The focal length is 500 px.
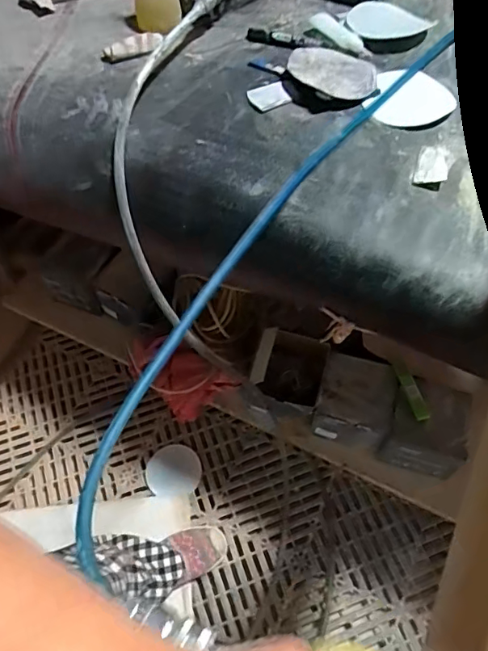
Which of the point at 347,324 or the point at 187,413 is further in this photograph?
the point at 187,413

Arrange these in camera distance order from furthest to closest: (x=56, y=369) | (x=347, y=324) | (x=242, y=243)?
(x=56, y=369)
(x=347, y=324)
(x=242, y=243)

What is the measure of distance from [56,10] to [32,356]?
2.499ft

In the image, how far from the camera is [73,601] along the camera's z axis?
20.2cm

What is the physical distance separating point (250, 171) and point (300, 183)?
0.203 ft

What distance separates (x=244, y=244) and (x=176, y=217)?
14.8 centimetres

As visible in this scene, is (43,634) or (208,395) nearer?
(43,634)

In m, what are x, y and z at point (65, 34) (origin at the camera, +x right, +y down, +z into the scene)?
(-0.262, -0.428, 0.741)

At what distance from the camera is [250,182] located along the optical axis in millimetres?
568

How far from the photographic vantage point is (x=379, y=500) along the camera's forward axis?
104.1 centimetres

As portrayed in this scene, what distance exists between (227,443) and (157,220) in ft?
2.116

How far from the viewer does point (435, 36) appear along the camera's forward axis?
0.685 meters

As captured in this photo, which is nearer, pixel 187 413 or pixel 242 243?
pixel 242 243

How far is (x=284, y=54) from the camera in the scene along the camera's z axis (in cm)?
67.0

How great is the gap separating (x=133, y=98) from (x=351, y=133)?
26.7cm

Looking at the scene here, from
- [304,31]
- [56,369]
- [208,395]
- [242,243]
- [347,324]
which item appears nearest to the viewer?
[242,243]

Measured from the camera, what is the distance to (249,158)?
1.919 feet

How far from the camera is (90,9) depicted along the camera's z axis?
0.767 meters

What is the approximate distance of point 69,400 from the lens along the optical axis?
3.887 feet

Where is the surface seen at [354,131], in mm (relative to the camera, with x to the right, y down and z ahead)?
(130, -229, 594)

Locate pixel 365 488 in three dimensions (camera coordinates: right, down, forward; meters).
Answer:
(0.255, 0.341, 1.056)

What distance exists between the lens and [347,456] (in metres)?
0.957
